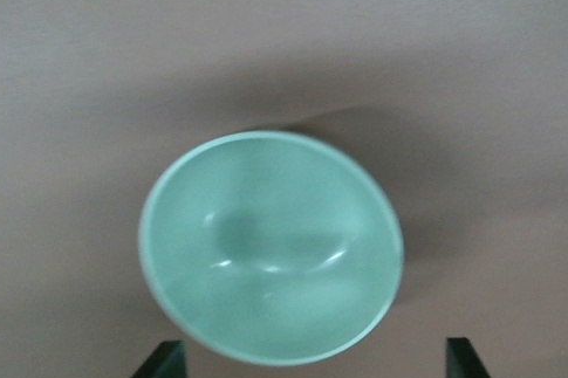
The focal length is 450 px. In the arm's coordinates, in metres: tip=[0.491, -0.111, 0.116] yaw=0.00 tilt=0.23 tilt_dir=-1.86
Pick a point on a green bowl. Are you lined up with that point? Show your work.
Green bowl: at (272, 248)
Where the gripper would land: (339, 218)
Gap right in the image ≈ -0.043 m
Gap up in the image ≈ -0.023 m
Image right, in the arm's axes = (cos(yaw), sin(yaw)) = (cos(0.00), sin(0.00)) = (1.000, 0.000)
Image up, in the arm's axes = (-sin(yaw), cos(yaw)) = (0.000, 1.000)
Move = gap right × image right + gap up × image up = -0.043 × (1.000, 0.000) + (-0.023) × (0.000, 1.000) = (-0.043, -0.023) m
Target = tip + move = (0.491, -0.111) + (-0.043, -0.023) = (0.448, -0.134) m
Distance to move = √((-0.043)² + (-0.023)²) = 0.049 m
Lined up (within 0.02 m)? 0.049 ≥ 0.02, so no
